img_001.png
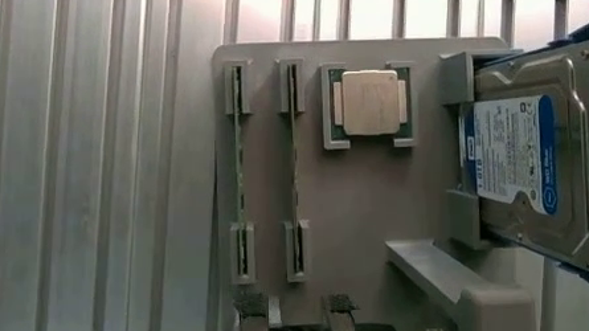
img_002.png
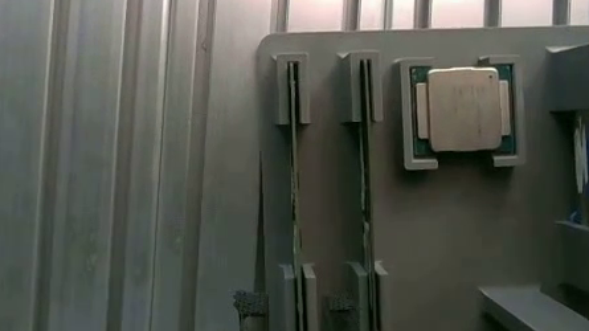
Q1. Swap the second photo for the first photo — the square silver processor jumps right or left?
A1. left

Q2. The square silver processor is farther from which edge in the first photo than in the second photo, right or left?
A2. right

